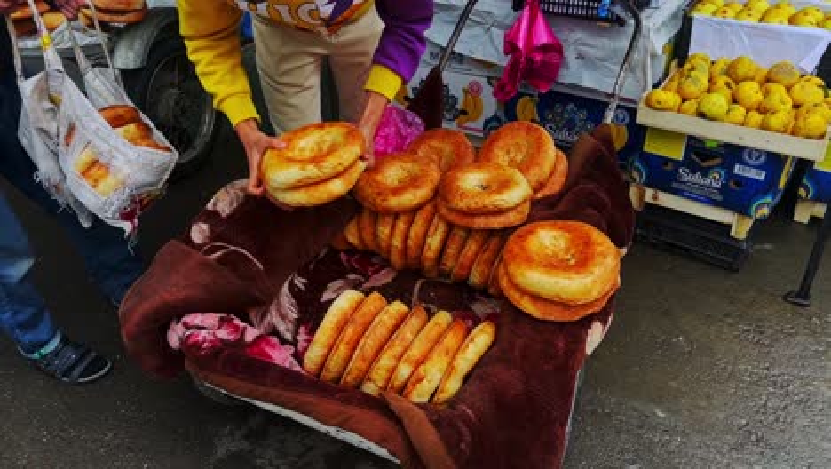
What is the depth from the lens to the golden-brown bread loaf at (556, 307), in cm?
196.1
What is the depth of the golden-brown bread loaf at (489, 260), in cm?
232.4
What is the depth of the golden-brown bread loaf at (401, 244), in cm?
240.6
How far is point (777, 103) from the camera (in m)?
3.16
